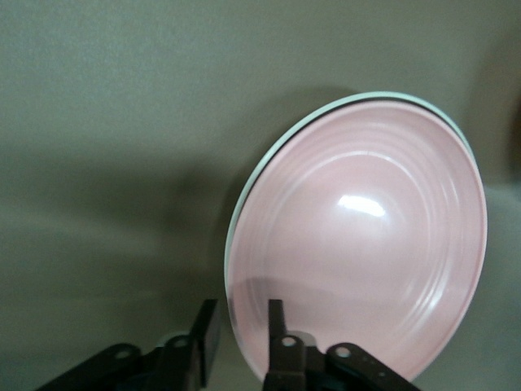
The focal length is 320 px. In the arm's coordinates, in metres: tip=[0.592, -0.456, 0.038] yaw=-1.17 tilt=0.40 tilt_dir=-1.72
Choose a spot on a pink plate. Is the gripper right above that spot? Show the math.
Pink plate: pixel (359, 226)
Spot straight below the gripper: (231, 294)
Error right in the picture ≈ 0.092 m
Error up in the picture ≈ 0.026 m
Picture right, in the arm's axes = (cos(yaw), sin(yaw)) = (cos(-1.17), sin(-1.17)) = (0.390, -0.921)
Picture up, in the arm's axes = (-sin(yaw), cos(yaw)) = (0.921, 0.390)
Move = error right × picture right + error up × picture up = 0.092 × (0.390, -0.921) + 0.026 × (0.921, 0.390) = (0.060, -0.075) m
Goal = tip + move = (0.592, -0.456) + (0.060, -0.075) = (0.652, -0.531) m
Length of the move = √(0.060² + (-0.075)²) = 0.096 m
Lined up (within 0.02 m)? 0.096 ≥ 0.02, so no
